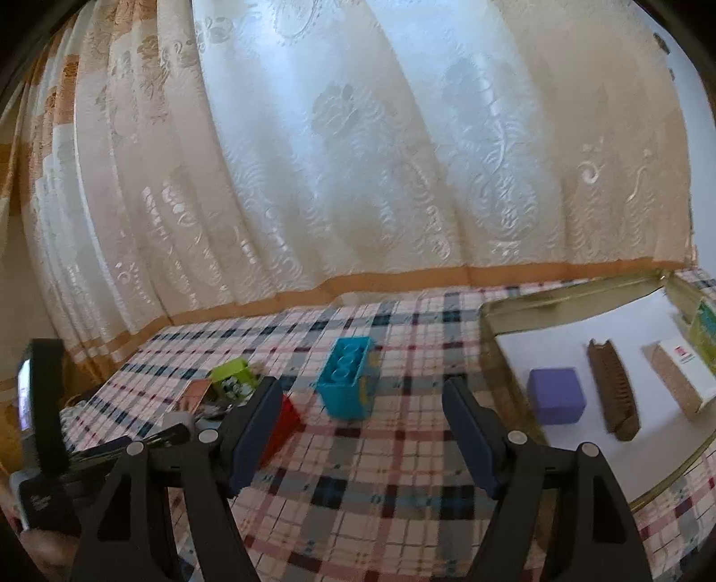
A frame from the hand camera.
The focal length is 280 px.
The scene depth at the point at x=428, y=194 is 291 mm.
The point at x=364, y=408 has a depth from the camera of 202 mm.
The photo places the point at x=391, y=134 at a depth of 258 mm.
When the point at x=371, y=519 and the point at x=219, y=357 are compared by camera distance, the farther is the point at x=219, y=357.
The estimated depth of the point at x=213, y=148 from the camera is 298 mm.
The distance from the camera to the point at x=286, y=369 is 289 mm.
